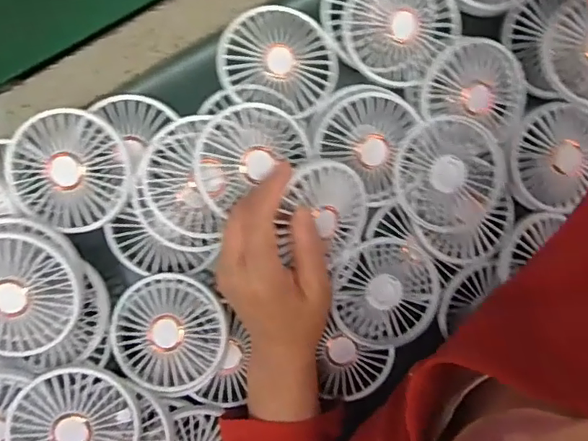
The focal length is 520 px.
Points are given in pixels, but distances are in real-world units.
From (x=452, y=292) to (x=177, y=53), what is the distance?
0.291 metres

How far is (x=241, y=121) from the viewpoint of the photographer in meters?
0.376

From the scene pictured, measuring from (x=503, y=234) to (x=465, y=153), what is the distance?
74 millimetres

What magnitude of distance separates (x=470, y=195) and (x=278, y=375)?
203 millimetres

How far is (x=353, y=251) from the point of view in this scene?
41.4cm

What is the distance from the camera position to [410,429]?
0.928 ft

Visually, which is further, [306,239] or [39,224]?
[39,224]

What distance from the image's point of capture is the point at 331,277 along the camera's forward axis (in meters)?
0.409

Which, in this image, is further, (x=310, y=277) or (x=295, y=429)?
(x=295, y=429)

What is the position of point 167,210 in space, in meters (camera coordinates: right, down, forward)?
(-0.091, -0.007, 0.385)

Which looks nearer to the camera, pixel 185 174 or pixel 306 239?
pixel 306 239

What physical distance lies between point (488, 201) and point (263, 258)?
19.2 cm

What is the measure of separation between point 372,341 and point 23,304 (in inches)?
10.19

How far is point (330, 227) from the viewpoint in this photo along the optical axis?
0.378 metres

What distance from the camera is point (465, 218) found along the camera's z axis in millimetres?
408

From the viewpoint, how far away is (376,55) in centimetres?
40.6

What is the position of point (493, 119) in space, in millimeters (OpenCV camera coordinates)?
(161, -81, 409)

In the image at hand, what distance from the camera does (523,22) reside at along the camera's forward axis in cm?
41.1

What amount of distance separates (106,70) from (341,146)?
19.3cm

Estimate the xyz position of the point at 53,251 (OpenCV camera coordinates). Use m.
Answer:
(-0.168, 0.022, 0.379)

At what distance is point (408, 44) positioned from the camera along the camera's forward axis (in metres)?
0.396
